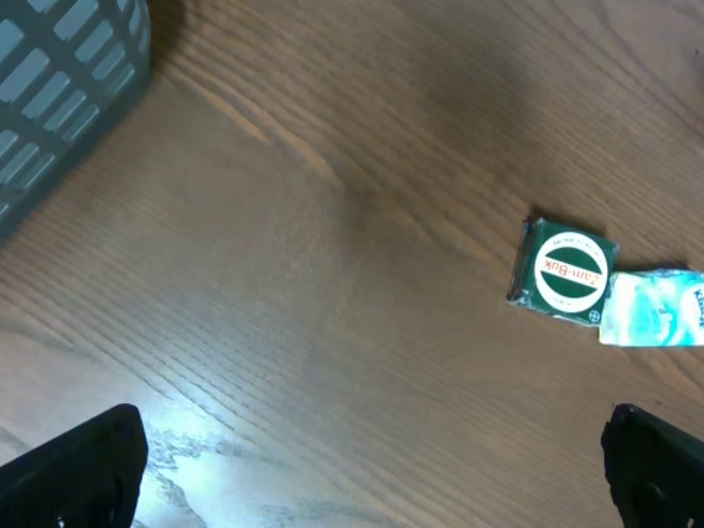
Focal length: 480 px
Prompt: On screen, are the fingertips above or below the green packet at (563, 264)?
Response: Below.

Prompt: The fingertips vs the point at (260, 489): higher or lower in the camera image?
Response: Higher.

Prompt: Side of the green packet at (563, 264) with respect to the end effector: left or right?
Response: Right.

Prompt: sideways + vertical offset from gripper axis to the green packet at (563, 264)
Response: 135 mm to the right and 73 mm down.

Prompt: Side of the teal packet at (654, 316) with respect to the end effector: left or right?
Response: Right.

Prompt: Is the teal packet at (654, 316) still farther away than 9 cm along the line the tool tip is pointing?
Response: Yes.

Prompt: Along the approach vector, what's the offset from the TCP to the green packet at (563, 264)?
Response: 227 mm.

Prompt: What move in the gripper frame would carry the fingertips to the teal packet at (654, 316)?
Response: 200 mm to the right, 106 mm down and 212 mm forward.

